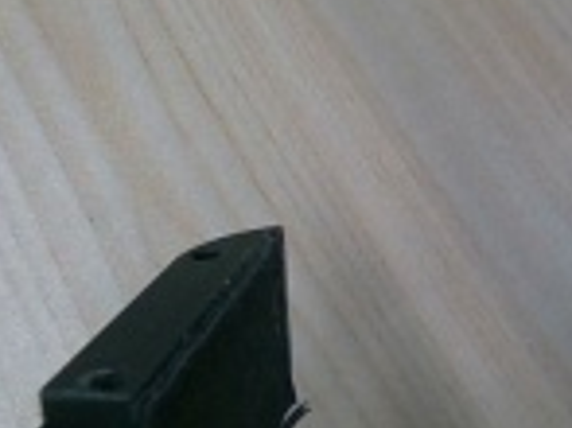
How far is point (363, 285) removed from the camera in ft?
0.42

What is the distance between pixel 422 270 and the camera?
0.413 feet

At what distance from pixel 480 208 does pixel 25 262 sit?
0.07m

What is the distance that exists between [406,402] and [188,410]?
5.5cm

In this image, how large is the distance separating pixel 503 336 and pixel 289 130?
4.6 centimetres

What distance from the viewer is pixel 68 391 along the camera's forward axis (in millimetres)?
67

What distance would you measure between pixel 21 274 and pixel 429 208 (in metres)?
0.06

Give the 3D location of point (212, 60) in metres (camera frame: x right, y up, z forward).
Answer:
(-0.011, 0.025, 0.143)

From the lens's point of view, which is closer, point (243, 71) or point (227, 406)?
point (227, 406)

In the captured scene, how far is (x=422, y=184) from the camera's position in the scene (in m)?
0.13

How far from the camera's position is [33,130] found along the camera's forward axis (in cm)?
14.4

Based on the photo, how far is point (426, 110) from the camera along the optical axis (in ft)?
0.44

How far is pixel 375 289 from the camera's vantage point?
0.414 ft

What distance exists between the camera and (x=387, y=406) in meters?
0.12

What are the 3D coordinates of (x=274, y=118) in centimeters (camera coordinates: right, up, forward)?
(-0.1, 1.5, 13.8)

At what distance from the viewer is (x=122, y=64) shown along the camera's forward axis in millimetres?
145

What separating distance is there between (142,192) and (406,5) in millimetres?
52

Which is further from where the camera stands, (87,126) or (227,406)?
(87,126)

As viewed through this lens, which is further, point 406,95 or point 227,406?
point 406,95

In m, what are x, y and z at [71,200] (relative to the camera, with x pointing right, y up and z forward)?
(-0.031, 0.002, 0.139)

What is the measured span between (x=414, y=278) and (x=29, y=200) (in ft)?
0.20
